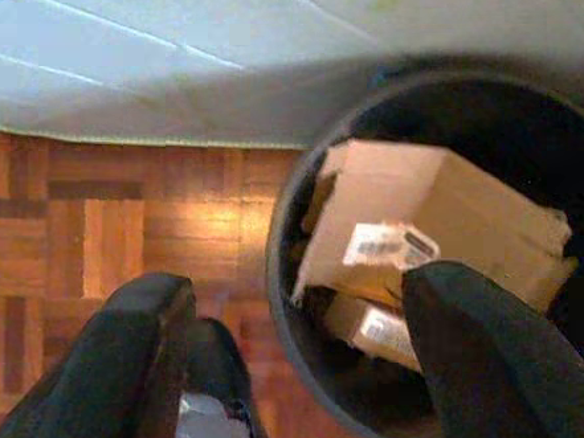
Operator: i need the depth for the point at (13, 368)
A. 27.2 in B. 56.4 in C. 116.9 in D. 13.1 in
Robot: A
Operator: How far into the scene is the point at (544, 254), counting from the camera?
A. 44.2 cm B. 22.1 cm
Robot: A
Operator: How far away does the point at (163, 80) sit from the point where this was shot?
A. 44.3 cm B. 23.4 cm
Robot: A
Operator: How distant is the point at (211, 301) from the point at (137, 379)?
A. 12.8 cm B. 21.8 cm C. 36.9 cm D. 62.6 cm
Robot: D
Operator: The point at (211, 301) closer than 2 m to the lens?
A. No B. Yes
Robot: B
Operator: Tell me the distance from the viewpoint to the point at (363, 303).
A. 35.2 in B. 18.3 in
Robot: B
